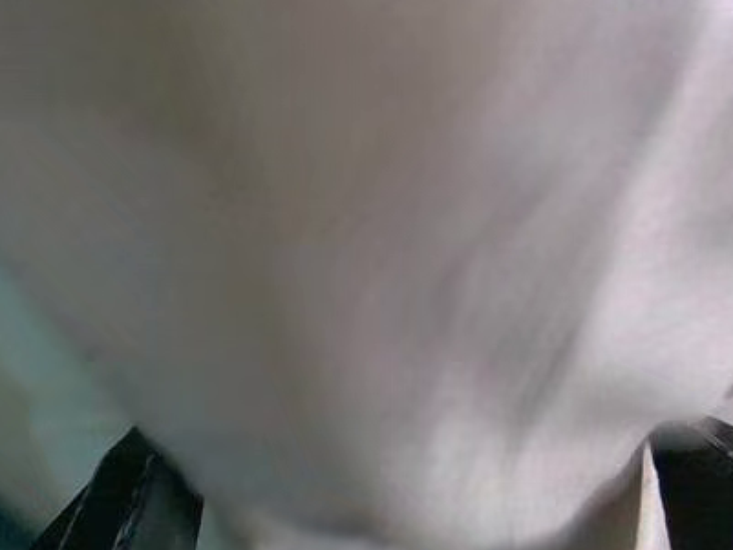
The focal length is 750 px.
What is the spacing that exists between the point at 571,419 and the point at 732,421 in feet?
0.098

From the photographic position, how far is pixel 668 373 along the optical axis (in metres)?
0.074

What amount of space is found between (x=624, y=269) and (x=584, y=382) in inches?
0.46

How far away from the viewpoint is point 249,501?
0.265 feet

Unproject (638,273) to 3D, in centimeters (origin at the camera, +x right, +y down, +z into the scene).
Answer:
(2.4, 0.0, 6.5)

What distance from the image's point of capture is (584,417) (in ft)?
0.233

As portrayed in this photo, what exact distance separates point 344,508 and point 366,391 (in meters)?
0.018

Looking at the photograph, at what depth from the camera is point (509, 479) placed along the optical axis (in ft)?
0.234

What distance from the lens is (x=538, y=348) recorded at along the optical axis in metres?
0.064

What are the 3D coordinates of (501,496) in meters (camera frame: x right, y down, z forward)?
(0.014, 0.022, 0.073)

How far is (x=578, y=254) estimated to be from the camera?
0.061m

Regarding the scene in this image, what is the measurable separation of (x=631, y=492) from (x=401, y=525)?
0.027 m

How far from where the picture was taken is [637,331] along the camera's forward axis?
69mm

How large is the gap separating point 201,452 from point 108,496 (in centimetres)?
1.1

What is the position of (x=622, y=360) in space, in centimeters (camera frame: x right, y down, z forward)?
(2.5, 0.8, 7.0)

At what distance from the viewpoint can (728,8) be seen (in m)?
0.057

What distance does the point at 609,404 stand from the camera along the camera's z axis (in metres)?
0.072

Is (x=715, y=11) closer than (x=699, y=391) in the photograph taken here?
Yes
